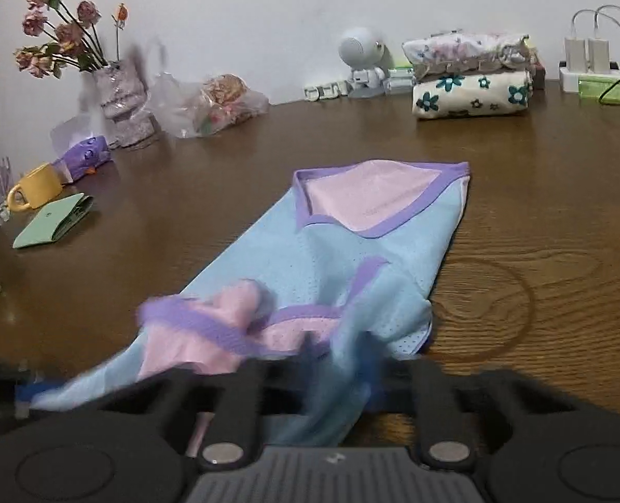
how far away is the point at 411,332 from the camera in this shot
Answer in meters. Around 0.157 m
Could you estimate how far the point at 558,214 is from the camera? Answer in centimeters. Around 22.8 cm
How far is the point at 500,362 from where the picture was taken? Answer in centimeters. Around 15.3 cm
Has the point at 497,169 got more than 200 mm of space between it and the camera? Yep
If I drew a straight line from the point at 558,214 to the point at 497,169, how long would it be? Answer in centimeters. Around 8.8 cm
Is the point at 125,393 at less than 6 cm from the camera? Nope
